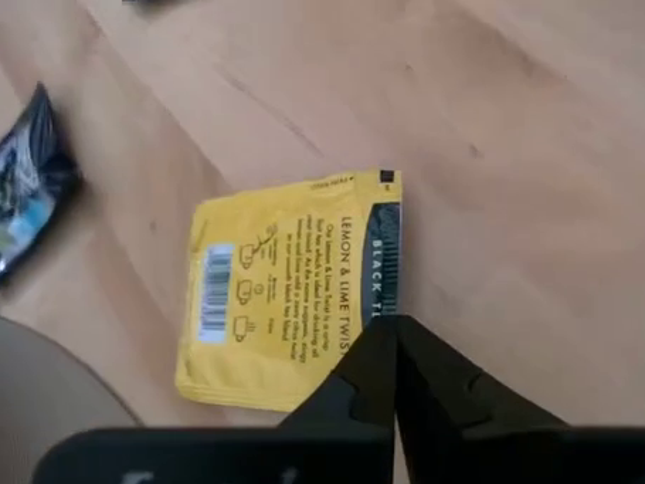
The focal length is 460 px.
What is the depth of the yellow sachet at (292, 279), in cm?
13.0
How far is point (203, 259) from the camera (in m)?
0.147
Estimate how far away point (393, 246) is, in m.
0.119
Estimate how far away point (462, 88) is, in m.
0.134
